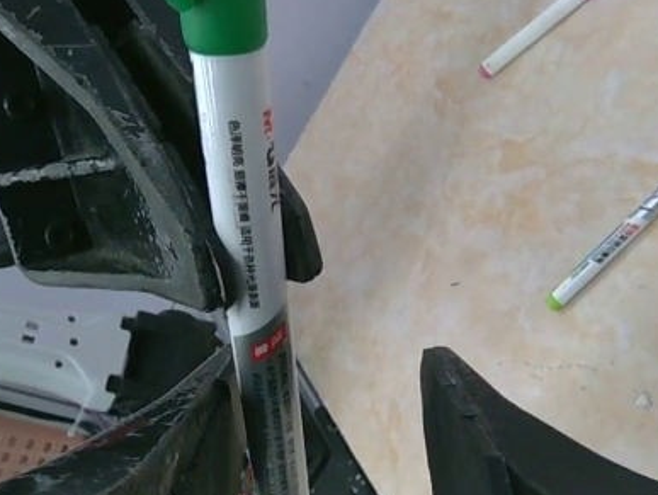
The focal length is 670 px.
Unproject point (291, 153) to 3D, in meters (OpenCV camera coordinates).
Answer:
(-0.042, -0.105, 0.757)

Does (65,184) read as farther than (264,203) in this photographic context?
Yes

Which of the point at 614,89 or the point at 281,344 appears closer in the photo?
the point at 281,344

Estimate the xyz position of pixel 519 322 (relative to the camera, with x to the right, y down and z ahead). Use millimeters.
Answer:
(118, 46, 408)

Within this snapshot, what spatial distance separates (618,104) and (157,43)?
358mm

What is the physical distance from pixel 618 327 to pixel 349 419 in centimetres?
22.4

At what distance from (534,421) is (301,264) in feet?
0.142

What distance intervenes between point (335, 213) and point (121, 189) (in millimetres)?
504

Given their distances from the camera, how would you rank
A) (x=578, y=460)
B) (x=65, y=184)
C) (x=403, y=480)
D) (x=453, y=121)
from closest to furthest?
(x=578, y=460) → (x=65, y=184) → (x=403, y=480) → (x=453, y=121)

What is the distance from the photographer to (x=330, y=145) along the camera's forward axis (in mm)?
690

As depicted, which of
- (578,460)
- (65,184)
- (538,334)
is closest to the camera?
(578,460)

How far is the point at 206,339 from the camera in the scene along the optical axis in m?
0.533

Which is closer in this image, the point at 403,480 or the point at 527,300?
the point at 527,300

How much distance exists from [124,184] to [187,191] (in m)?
0.029

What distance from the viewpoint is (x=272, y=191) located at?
0.318 feet

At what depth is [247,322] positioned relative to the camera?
0.348 feet

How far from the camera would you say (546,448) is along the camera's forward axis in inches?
3.42

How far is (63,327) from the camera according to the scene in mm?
477

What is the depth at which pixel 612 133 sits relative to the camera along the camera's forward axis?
0.404 meters

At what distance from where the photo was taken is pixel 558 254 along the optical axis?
40.3 cm

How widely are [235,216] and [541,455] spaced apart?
0.173 ft

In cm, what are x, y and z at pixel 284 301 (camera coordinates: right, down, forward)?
(-0.7, 0.9, 10.7)

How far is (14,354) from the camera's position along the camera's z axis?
46.0cm
